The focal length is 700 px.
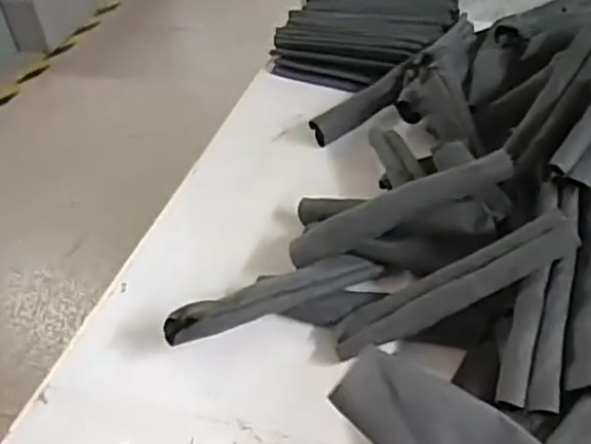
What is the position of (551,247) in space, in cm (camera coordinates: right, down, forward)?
(17.6, 1.7, 47.5)

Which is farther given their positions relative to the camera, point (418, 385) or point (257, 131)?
point (257, 131)

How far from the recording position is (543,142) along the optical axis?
0.56 m

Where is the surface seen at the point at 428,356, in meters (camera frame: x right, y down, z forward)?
(0.098, 0.099, 0.511)

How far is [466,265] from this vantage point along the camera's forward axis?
1.633 ft

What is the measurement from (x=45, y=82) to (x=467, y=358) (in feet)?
8.15

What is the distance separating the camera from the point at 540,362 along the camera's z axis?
16.90 inches

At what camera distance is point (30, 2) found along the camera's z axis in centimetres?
267.3

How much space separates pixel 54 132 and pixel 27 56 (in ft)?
1.65

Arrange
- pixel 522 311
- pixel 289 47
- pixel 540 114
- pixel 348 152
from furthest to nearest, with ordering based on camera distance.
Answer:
pixel 289 47 → pixel 348 152 → pixel 540 114 → pixel 522 311

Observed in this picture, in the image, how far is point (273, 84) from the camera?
83.1 cm

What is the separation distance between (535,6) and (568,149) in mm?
438

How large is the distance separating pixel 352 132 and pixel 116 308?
308 millimetres

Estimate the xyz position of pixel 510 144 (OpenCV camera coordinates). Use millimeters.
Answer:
(177, -64, 569)

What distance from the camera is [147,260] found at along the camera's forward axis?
2.019ft

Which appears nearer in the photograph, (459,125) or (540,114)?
(540,114)

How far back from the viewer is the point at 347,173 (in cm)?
69.9

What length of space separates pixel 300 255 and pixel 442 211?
0.393 ft

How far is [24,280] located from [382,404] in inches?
64.85

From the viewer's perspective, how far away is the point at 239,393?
1.680ft

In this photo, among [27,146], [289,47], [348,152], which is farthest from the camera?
[27,146]

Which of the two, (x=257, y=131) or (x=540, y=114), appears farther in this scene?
(x=257, y=131)

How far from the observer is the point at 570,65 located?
0.55 meters
